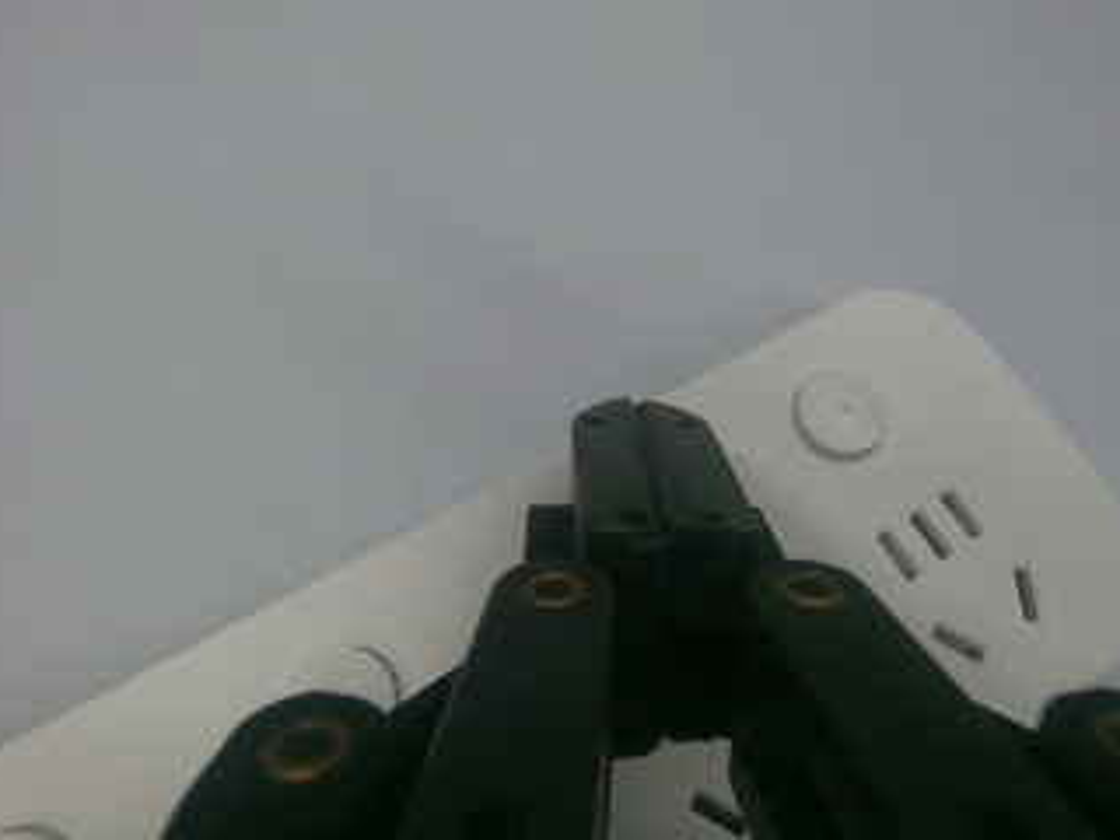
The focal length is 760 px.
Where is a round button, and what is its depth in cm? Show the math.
Position in the image: (841, 414)
Opposite edges: (805, 380), (872, 447)
Apparent span = sqrt((872 - 805)**2 + (447 - 380)**2) = 95 px
Real span ~ 1.4 cm
Depth = focal length * real span / apparent span = 760 * 1.4 / 95 = 11.2 cm
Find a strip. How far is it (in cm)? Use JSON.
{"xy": [1016, 488], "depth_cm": 11.9}
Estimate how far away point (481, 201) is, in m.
0.17
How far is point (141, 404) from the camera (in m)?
0.15
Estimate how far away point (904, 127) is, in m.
0.19
